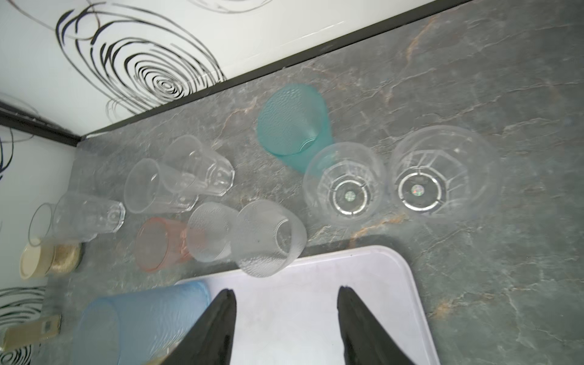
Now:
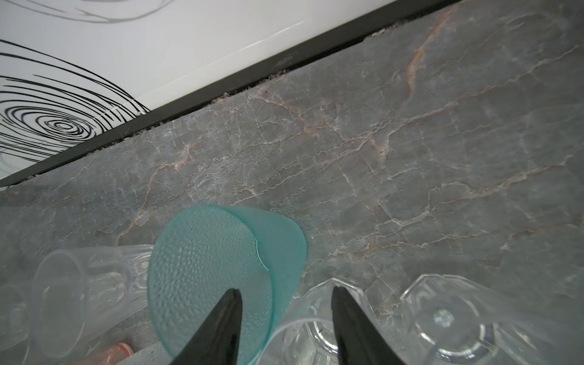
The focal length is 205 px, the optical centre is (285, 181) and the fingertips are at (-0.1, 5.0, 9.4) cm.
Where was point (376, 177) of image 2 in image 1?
[381, 112]
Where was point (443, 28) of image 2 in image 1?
[431, 26]
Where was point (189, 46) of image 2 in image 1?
[268, 32]
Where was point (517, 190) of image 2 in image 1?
[467, 116]
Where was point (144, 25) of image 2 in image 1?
[247, 17]
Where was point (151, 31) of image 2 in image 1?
[250, 20]
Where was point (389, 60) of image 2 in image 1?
[396, 44]
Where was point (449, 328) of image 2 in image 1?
[420, 196]
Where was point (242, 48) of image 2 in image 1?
[300, 37]
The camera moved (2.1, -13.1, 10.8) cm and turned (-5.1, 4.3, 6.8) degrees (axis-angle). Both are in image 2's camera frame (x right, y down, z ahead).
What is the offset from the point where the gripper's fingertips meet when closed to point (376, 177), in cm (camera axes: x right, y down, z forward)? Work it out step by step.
Same point in image 1: (381, 112)
Lens distortion: small, but non-square pixels can throw off triangulation
Estimated depth ≈ 18.9 cm
Right of the camera = (x − centre x) × depth ÷ focal length = (376 − 285) × 18.9 ÷ 205 = 8.4 cm
Down from the camera = (y − centre y) × depth ÷ focal length = (177 − 181) × 18.9 ÷ 205 = -0.4 cm
From the fingertips = (right, down, depth) − fingertips = (8.4, -0.4, 18.9) − (-0.1, 5.0, 9.4) = (8.5, -5.4, 9.5) cm
Would closing now pinch that exact spot? no
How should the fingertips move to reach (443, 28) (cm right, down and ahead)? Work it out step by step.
Same point in image 1: (431, 26)
Lens distortion: small
Corrected for the turn = (431, 26) rotated by (5.1, -4.3, -6.8) degrees = (399, -13)
Disparity in x = 399 − 443 = -44 px
Pixels from centre = 399 − 285 = 114 px
Depth = (focal length × move right − pixels from centre × move ahead) ÷ disparity = (205 × 2.1 − 114 × 10.8) ÷ (-44) = (430.5 − 1231.2) ÷ (-44) = -800.7 ÷ (-44) = 18.2 cm
Right of the camera ≈ 14.2 cm
Down from the camera ≈ -12.8 cm
From the fingertips = (right, down, depth) − fingertips = (14.2, -12.8, 18.2) − (-0.1, 5.0, 9.4) = (14.3, -17.8, 8.8) cm
Would closing now pinch that exact spot? no
